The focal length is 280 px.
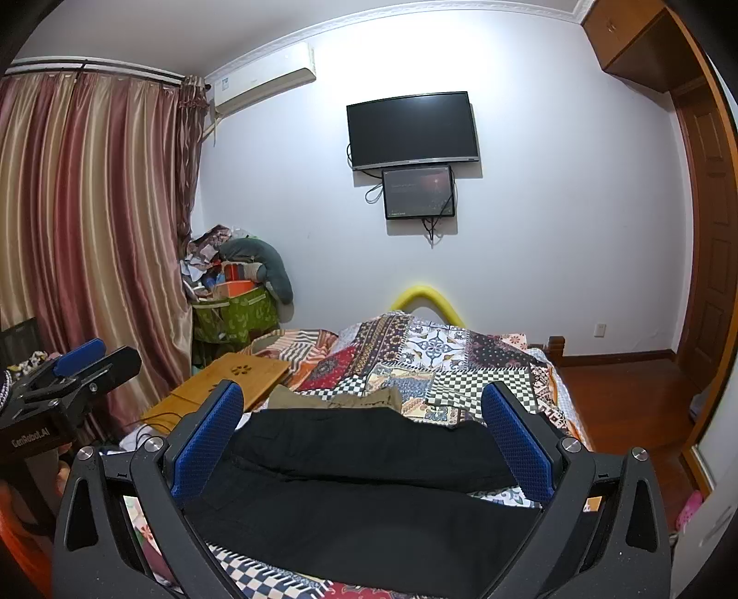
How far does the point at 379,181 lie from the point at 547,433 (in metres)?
1.688

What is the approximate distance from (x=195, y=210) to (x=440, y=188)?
1861 mm

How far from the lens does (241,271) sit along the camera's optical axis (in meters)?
1.764

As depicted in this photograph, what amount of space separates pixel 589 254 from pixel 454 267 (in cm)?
88.9

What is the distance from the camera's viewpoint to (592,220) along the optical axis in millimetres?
1215

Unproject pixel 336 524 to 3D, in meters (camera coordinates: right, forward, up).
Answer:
(-0.034, 0.297, -0.289)

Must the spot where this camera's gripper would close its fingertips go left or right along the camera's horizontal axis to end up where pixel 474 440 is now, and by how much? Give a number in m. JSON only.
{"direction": "right", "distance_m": 0.207}

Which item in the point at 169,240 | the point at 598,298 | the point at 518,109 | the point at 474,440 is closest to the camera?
the point at 474,440

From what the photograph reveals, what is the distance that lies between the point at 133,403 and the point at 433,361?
1.643 meters

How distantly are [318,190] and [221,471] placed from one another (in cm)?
164.8

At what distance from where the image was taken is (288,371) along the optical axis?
3.329ft

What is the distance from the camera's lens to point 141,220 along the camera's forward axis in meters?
1.369

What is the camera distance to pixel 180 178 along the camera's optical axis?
66.12 inches

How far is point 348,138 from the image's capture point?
5.026 feet

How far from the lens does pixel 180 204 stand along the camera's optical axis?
1.751 meters

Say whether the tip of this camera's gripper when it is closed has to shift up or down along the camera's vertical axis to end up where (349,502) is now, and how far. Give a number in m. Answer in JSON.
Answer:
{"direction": "down", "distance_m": 0.242}

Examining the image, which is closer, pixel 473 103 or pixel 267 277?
pixel 473 103

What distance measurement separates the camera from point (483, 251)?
1.510m

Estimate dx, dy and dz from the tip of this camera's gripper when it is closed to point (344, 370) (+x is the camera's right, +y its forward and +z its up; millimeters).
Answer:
(-50, 697, -151)

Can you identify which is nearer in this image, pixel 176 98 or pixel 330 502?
pixel 330 502

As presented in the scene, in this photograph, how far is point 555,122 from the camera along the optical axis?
1.110 m

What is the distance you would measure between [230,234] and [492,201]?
5.843ft

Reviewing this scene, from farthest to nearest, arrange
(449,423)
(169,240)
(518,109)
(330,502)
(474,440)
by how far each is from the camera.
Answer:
1. (169,240)
2. (518,109)
3. (449,423)
4. (474,440)
5. (330,502)

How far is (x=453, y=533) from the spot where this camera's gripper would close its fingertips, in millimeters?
315

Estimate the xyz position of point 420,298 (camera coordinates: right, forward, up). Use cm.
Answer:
(35.7, 169.5, 5.0)

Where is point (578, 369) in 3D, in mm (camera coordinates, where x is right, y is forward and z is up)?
(1453, 1463, -416)

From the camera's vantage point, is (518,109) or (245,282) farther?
(245,282)
